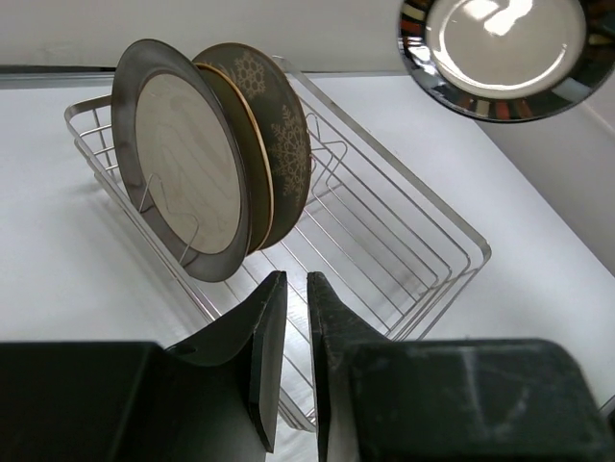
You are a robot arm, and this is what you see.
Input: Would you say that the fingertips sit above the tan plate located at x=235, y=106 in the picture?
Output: No
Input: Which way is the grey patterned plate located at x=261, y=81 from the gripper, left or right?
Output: Left
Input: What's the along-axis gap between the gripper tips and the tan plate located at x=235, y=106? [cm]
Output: ~19.4 cm
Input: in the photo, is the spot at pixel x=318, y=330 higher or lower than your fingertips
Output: Lower
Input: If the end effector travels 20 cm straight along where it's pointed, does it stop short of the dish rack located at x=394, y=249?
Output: Yes
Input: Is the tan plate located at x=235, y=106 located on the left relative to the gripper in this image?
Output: Yes
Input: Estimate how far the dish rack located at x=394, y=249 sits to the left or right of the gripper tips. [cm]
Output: Right: 12.7 cm
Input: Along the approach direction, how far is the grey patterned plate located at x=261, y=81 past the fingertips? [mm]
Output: ~235 mm
